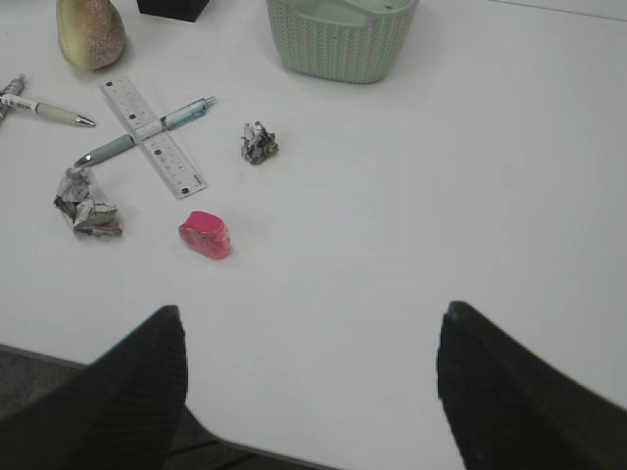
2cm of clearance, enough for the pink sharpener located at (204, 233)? No.
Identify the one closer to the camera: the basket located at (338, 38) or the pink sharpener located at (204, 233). pink sharpener
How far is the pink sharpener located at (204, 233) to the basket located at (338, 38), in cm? 24.3
